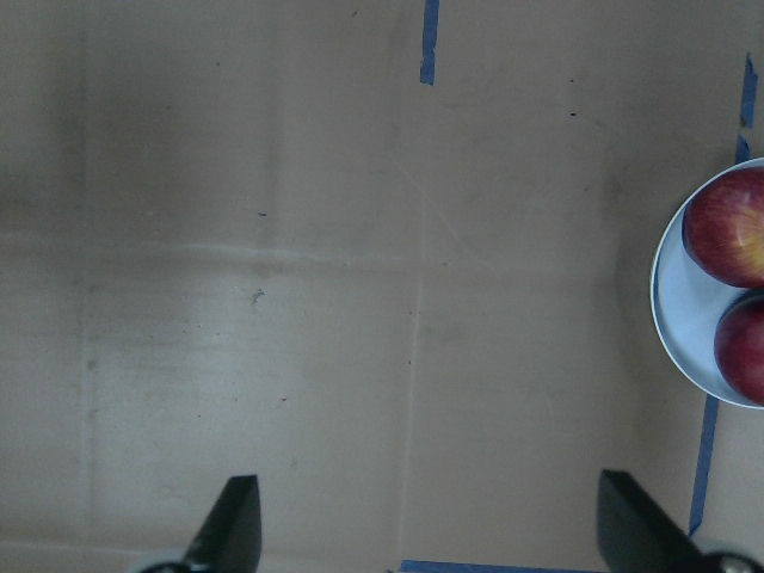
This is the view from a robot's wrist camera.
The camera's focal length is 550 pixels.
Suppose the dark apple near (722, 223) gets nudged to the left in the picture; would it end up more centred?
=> Yes
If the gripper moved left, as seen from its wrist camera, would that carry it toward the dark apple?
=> No
